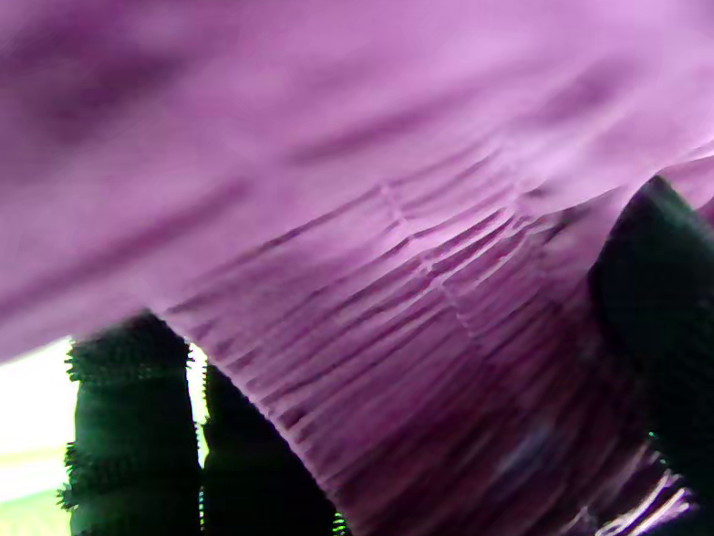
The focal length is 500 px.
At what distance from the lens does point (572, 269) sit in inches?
3.03

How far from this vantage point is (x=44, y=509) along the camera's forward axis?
1.757 ft

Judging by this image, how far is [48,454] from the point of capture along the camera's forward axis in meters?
0.529

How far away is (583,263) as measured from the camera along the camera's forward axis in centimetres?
7.7
